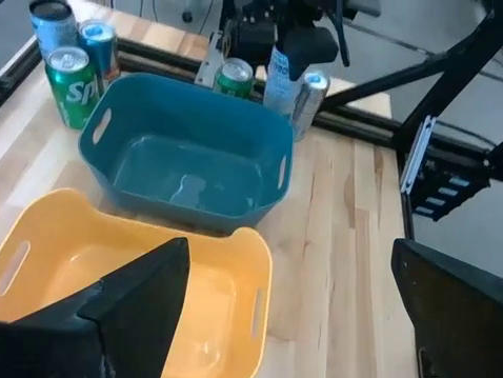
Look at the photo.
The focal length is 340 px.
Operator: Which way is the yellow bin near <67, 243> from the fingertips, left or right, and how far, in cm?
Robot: left by 26.3
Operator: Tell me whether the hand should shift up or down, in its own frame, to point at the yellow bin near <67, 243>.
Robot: down
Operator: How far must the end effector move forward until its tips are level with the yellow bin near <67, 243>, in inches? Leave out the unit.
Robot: 11.5
